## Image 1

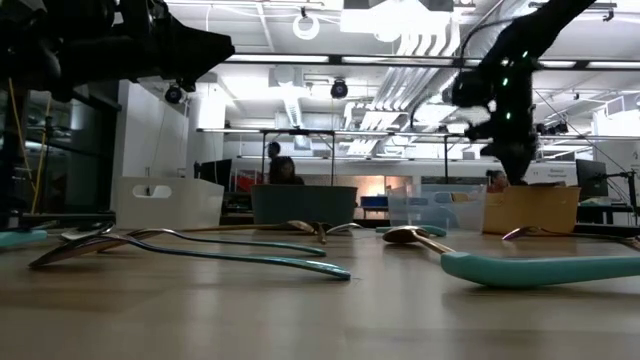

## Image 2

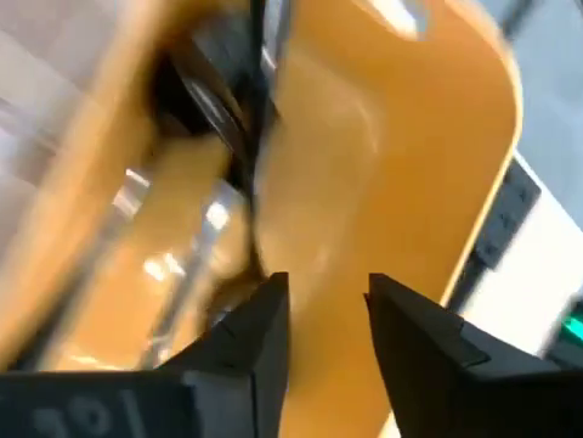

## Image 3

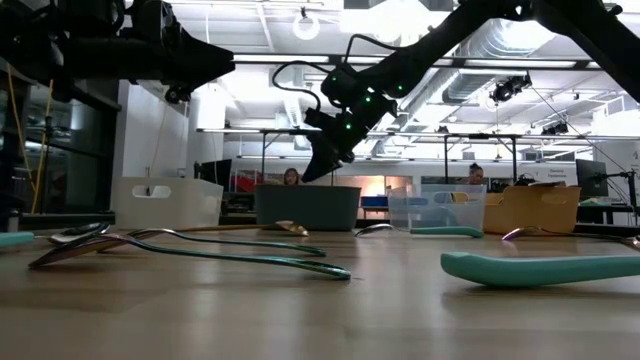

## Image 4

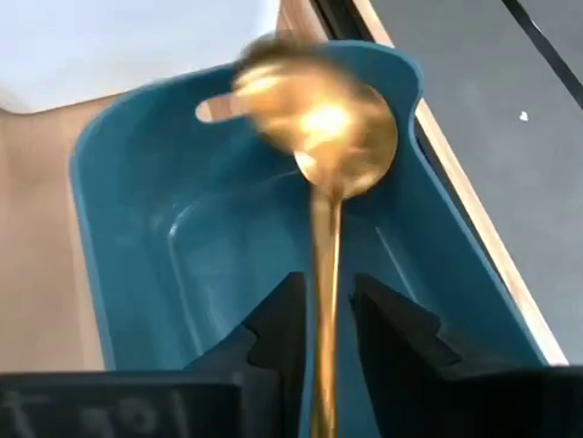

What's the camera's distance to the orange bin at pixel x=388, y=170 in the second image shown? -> 17.9 centimetres
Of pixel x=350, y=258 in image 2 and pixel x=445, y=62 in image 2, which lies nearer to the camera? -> pixel x=445, y=62 in image 2
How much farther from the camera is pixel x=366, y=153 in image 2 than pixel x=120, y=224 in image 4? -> 3.8 centimetres
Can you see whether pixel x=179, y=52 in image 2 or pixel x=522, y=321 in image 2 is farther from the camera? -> pixel x=522, y=321 in image 2
